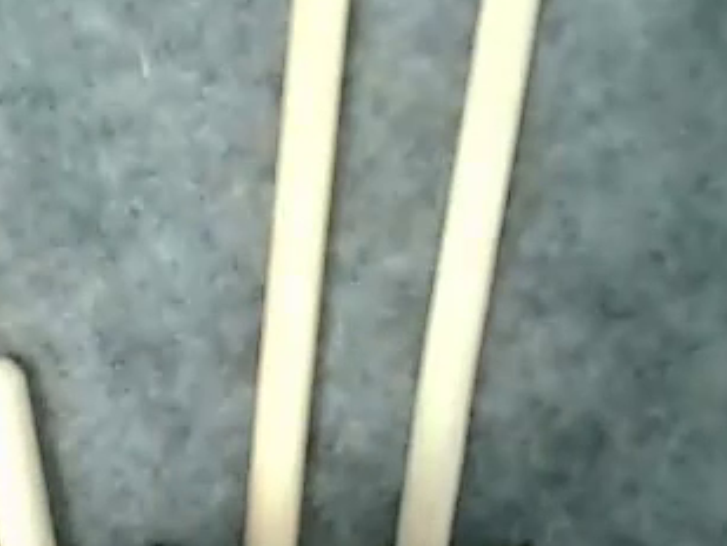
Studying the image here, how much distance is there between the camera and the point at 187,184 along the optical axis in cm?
11.0

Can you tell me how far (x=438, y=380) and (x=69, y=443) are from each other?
41 mm

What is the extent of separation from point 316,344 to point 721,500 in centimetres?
5.2

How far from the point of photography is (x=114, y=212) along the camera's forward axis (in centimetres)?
10.9

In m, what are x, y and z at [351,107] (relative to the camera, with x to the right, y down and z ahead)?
(-0.001, -0.017, 0.113)

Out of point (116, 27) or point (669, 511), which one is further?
point (669, 511)

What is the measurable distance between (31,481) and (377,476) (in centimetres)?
3.9

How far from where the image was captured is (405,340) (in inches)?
4.65

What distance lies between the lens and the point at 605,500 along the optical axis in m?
0.126

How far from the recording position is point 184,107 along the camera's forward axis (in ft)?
0.357

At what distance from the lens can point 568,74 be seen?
0.117 meters

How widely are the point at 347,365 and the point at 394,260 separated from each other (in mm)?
13

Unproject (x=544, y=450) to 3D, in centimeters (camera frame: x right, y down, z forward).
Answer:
(2.1, 2.0, 12.4)

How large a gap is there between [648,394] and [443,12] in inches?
1.92

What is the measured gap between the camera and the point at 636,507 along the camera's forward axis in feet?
0.418

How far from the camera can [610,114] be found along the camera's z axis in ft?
0.390

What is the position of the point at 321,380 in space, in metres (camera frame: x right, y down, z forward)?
(-0.005, 0.012, 0.117)

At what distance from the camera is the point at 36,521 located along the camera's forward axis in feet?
0.366
